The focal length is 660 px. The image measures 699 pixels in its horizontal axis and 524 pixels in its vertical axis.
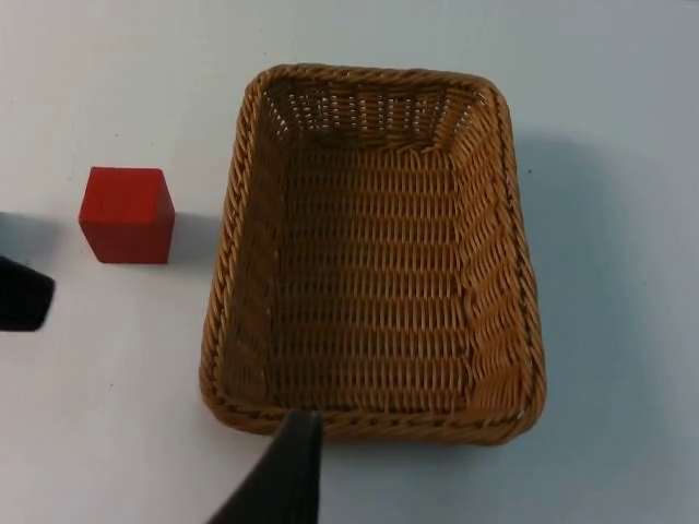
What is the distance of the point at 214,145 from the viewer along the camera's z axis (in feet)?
1.832

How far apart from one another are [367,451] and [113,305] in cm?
20.7

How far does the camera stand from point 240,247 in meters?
0.433

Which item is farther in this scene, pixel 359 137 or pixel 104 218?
pixel 359 137

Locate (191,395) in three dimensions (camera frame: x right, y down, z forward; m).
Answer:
(-0.103, 0.076, 0.439)

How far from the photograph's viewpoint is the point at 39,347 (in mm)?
455

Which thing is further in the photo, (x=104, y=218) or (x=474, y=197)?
(x=474, y=197)

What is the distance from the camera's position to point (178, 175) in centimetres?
54.0

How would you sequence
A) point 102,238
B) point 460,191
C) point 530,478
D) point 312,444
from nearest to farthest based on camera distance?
point 312,444
point 530,478
point 102,238
point 460,191

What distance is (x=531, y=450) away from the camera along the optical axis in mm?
425

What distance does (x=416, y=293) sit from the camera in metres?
0.482

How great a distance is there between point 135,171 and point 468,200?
0.806 ft

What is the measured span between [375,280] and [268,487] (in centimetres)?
40.3

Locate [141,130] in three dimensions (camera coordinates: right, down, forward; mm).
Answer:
(-175, -127, 566)

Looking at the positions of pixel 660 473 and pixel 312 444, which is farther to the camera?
pixel 660 473

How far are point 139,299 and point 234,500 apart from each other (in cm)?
41.7

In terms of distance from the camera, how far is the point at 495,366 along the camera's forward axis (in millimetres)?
422

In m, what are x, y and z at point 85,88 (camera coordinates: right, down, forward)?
(-0.231, -0.169, 0.591)

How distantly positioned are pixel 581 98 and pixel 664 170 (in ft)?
0.327

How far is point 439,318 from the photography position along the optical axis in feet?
1.544

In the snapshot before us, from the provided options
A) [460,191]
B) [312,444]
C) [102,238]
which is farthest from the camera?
[460,191]

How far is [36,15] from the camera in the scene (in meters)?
0.642

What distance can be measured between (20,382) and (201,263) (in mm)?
143
